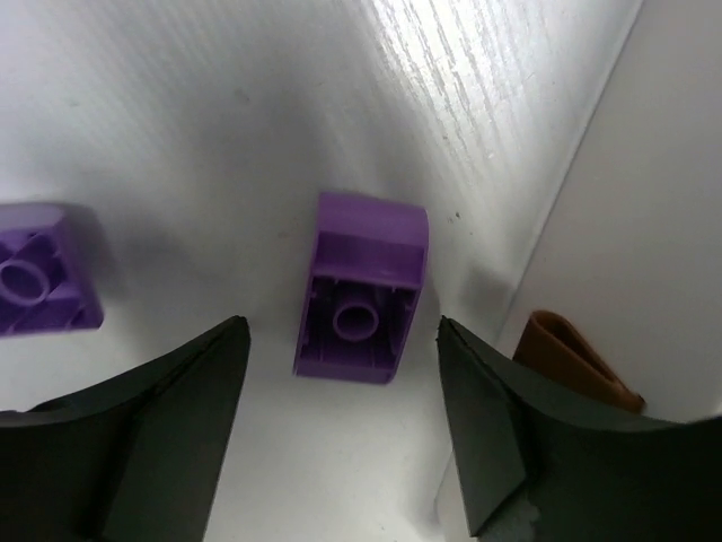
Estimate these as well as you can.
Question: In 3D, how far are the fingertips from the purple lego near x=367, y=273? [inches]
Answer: 1.4 inches

